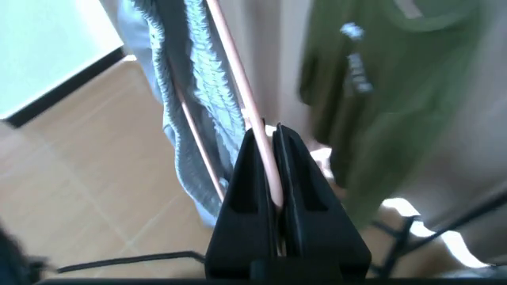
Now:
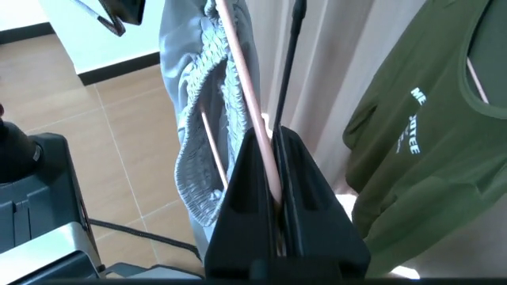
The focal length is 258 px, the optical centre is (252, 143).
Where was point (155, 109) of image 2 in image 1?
[105, 129]
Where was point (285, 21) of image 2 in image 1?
out of view
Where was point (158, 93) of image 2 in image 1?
[103, 110]
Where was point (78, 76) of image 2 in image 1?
[7, 121]
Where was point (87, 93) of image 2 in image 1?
[23, 136]
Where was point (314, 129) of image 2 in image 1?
[270, 97]
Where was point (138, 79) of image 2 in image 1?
[75, 103]
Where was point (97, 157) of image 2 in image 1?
[60, 199]
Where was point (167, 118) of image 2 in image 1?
[121, 133]
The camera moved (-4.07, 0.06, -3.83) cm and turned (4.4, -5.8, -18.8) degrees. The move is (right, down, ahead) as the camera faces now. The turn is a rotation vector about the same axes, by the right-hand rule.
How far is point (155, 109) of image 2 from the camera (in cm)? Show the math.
Match in image 1: (105, 129)
Lens distortion: small
Without the rotation = (105, 129) rotated by (-4.4, 5.8, 18.8) degrees = (147, 109)
Parallax in x = 147 − 155 = -8 px, too small to triangulate
Depth ≈ 158.3 cm
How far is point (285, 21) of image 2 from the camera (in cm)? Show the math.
Match in image 1: out of view, so can't triangulate
Depth ≈ 83.6 cm
